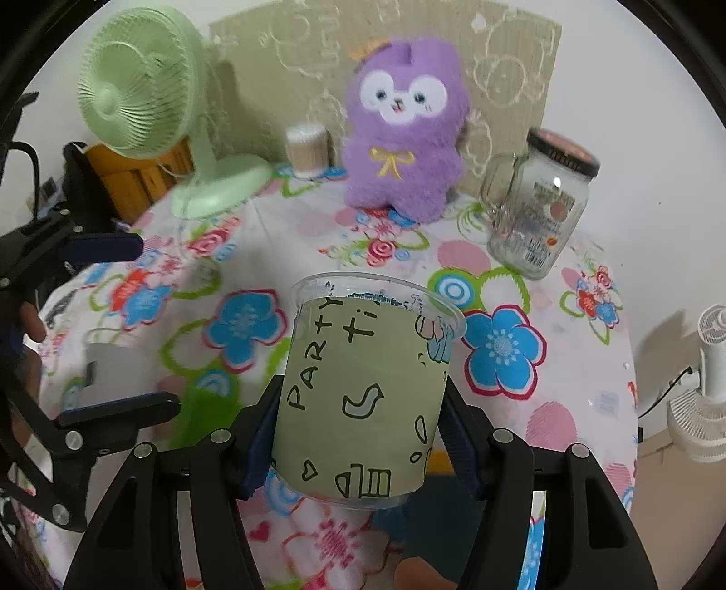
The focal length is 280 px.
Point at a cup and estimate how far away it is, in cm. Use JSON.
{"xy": [366, 371], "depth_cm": 7.3}
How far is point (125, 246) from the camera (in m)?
0.120
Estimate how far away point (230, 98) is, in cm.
31.8
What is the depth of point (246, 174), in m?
0.342
